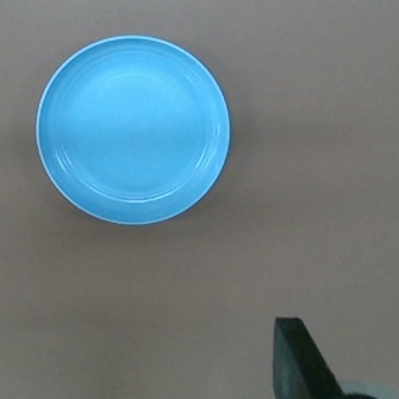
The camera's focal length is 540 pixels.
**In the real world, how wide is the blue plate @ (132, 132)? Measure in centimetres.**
I'd put it at 19.7 centimetres.

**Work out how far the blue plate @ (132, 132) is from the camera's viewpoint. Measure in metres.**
About 0.573 metres.

